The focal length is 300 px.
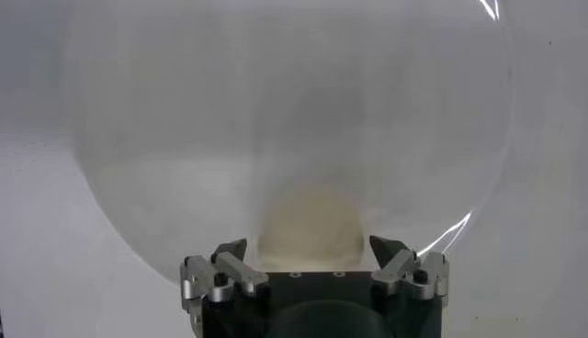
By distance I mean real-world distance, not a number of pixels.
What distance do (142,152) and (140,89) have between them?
0.043 metres

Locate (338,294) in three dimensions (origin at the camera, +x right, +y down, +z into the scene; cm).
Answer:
(2.1, 5.8, 14.7)

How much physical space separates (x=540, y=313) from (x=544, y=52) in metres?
0.242

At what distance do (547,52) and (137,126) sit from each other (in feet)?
1.077

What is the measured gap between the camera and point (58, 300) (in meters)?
0.232

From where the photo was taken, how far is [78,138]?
0.692ft

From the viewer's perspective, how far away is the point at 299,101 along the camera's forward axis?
0.738ft

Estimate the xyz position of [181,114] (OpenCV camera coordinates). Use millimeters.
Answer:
(-82, -43, 216)

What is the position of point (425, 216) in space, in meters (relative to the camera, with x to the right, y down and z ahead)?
(0.106, 0.034, 0.246)

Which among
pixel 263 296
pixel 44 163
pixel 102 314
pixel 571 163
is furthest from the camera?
pixel 571 163

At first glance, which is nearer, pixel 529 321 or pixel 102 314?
pixel 102 314

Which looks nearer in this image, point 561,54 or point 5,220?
point 5,220

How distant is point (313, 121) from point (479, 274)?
8.23 inches

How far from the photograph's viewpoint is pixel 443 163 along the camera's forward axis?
241mm

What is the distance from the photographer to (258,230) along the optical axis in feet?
0.777

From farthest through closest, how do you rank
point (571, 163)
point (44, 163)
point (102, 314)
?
1. point (571, 163)
2. point (102, 314)
3. point (44, 163)

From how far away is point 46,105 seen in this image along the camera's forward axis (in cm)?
21.0

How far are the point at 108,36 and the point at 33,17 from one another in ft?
0.187

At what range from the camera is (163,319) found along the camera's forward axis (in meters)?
0.243

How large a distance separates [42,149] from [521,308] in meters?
0.430

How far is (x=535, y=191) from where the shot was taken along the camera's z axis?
26.8 cm

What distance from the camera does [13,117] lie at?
20.9cm

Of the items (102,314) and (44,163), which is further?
(102,314)
